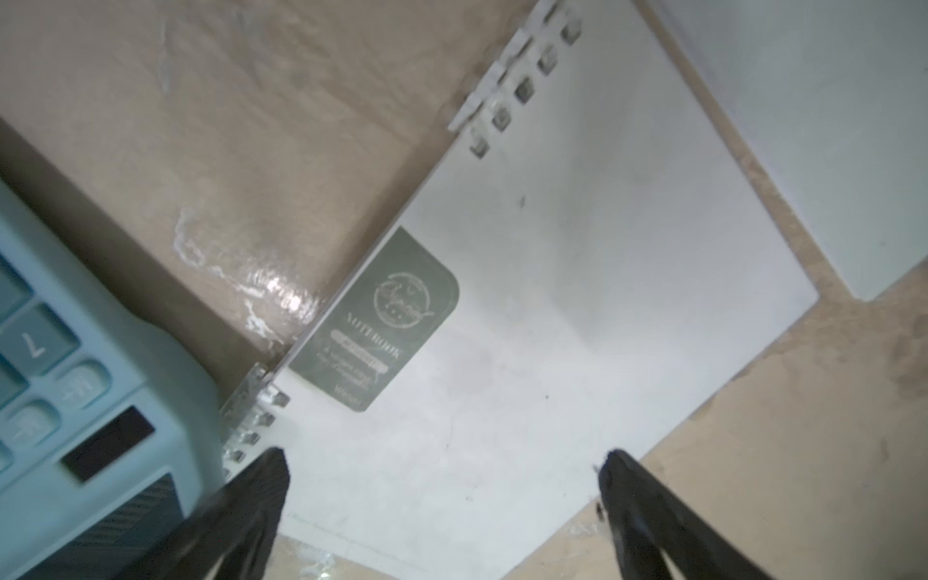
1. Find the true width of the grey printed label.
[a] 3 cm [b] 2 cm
[a] 3 cm
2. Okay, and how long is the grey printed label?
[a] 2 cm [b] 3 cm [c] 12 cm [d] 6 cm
[d] 6 cm
